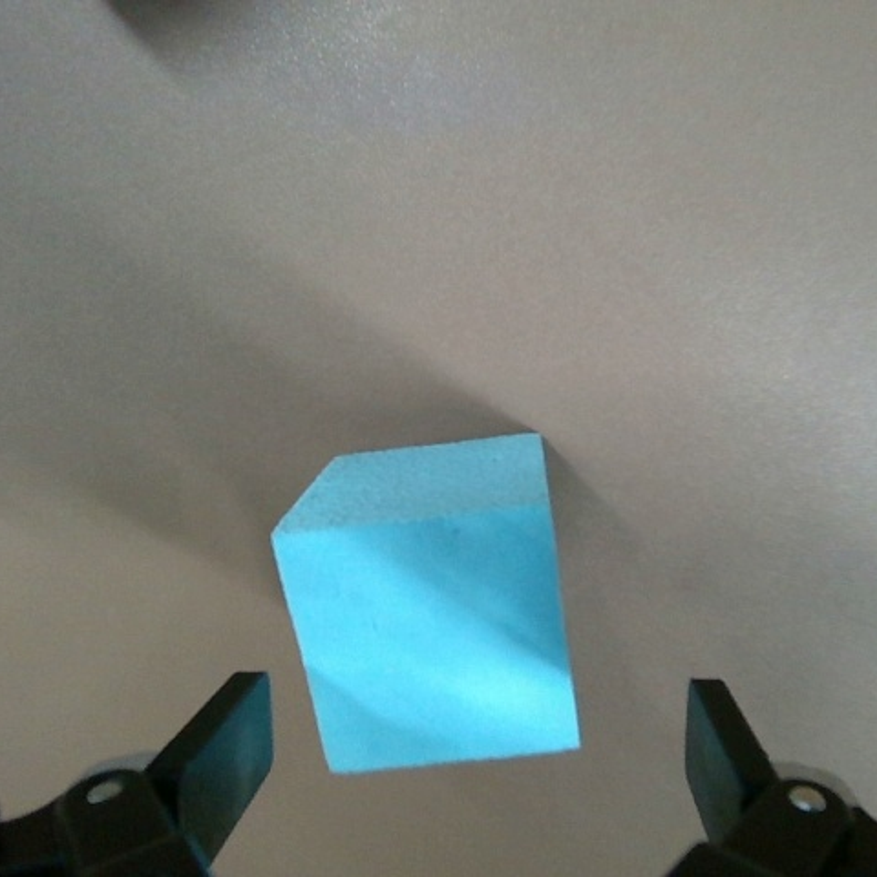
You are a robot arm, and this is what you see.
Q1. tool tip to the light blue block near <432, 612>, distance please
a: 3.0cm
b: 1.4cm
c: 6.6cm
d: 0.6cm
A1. a

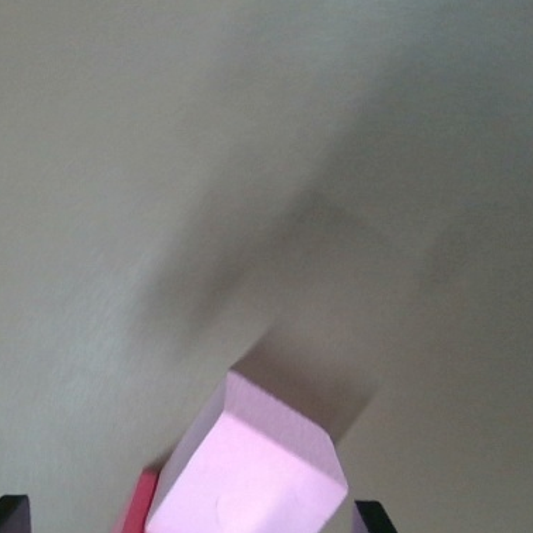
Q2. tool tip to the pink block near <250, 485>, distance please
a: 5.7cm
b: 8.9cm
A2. a

